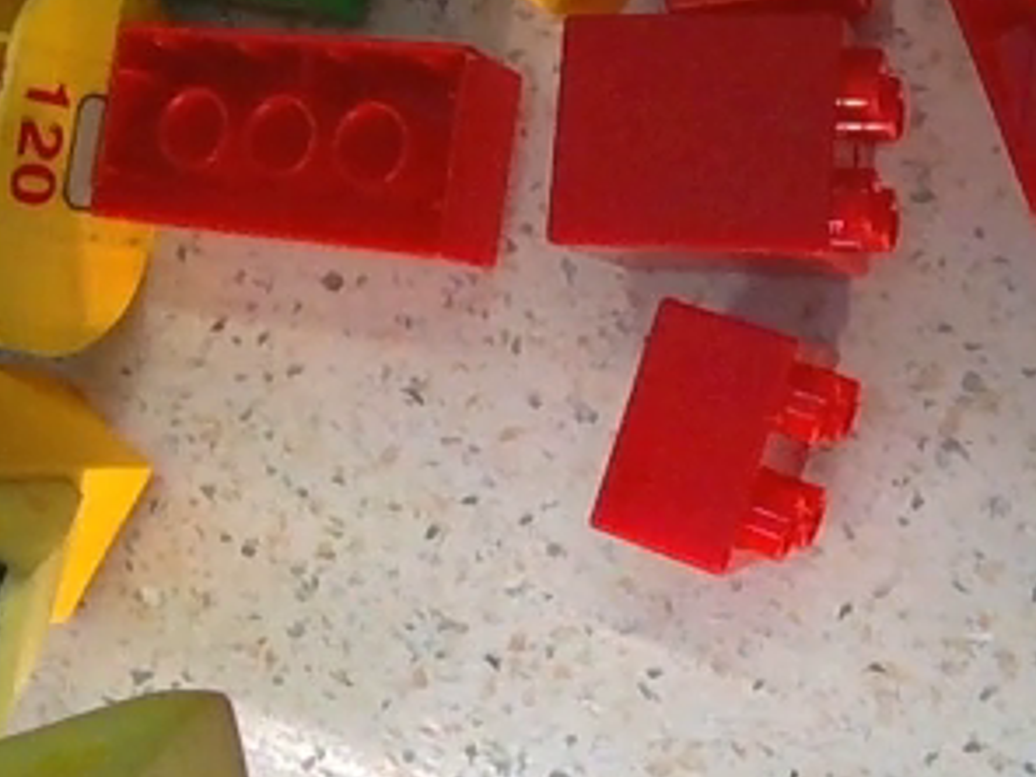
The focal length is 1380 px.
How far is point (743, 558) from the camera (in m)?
0.18
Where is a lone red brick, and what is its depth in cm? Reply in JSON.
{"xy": [722, 432], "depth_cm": 17.5}
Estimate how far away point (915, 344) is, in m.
0.20
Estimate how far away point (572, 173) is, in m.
0.18
